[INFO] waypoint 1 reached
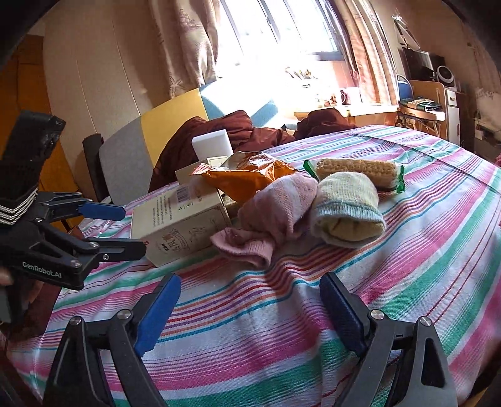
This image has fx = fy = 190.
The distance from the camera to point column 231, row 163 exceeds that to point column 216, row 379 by 13.3 centimetres.
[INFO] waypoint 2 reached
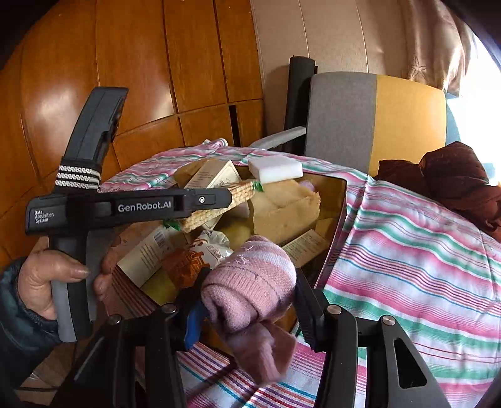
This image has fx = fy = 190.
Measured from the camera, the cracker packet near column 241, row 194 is 20.2 centimetres away.
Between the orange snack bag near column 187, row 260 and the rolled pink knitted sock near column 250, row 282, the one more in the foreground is the rolled pink knitted sock.
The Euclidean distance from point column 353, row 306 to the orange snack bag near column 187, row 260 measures 16.3 centimetres.
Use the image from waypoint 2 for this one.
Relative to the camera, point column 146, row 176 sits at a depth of 54.7 centimetres.
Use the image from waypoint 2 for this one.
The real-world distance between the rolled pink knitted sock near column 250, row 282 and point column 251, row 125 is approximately 140.5 centimetres.
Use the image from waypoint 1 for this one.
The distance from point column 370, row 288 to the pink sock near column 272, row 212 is 8.6 centimetres.
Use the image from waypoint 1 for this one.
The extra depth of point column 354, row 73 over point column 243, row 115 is 54.7 centimetres.
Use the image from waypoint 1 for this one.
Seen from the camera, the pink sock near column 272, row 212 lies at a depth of 13.9 centimetres.
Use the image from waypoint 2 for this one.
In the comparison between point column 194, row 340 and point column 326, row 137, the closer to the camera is point column 194, row 340.
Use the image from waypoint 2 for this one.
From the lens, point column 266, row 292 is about 8.6 centimetres away.
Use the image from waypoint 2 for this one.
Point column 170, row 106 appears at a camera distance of 81.0 centimetres.
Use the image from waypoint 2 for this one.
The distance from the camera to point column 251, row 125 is 129.0 centimetres.
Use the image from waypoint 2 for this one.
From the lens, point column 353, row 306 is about 15.7 centimetres away.
